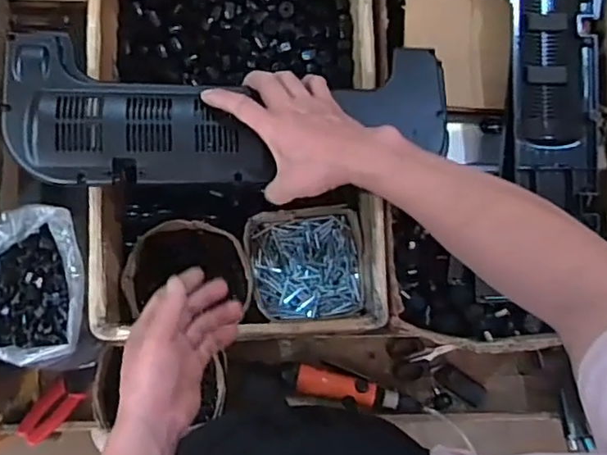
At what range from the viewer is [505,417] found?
35.00 inches

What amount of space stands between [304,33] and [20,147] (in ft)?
1.34

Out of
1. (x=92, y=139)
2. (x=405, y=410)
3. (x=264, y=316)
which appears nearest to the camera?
(x=92, y=139)

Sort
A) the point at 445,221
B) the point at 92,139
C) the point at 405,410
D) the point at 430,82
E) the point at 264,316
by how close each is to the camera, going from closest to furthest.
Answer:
the point at 445,221 → the point at 92,139 → the point at 430,82 → the point at 264,316 → the point at 405,410

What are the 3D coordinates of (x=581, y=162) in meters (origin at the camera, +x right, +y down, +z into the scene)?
(0.369, -0.086, 0.824)

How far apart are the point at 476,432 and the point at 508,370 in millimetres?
123

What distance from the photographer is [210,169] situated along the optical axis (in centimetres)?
64.4

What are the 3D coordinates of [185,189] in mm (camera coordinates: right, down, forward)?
(-170, -54, 876)

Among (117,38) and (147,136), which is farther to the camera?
(117,38)

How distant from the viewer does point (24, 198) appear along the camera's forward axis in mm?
927

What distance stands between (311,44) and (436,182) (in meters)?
0.41

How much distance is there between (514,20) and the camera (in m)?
0.82

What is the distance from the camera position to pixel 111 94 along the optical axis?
64.1cm

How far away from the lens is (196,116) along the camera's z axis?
2.134 ft

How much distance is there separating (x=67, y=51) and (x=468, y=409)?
2.363 feet

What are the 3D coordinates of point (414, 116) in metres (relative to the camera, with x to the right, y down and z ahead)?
(0.130, -0.130, 0.720)

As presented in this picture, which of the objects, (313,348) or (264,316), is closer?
(264,316)

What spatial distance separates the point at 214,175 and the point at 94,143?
5.00 inches

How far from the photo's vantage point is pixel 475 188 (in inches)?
20.83

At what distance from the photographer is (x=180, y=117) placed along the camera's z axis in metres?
0.65

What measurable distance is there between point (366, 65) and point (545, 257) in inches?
14.32

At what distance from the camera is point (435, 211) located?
551mm

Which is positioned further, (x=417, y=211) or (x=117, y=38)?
(x=117, y=38)
